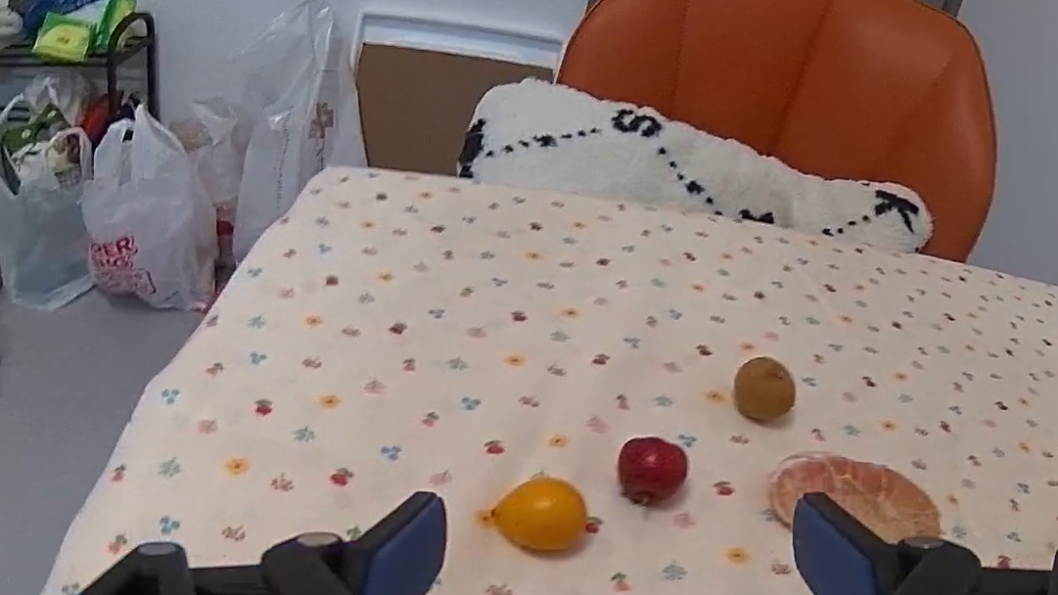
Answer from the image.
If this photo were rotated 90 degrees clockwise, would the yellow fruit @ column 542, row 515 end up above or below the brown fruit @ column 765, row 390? Above
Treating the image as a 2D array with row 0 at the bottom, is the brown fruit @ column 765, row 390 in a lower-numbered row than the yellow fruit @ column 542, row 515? No
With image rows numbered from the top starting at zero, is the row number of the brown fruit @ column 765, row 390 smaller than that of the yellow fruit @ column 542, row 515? Yes
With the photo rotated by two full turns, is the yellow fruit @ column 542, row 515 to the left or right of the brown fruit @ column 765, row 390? Left
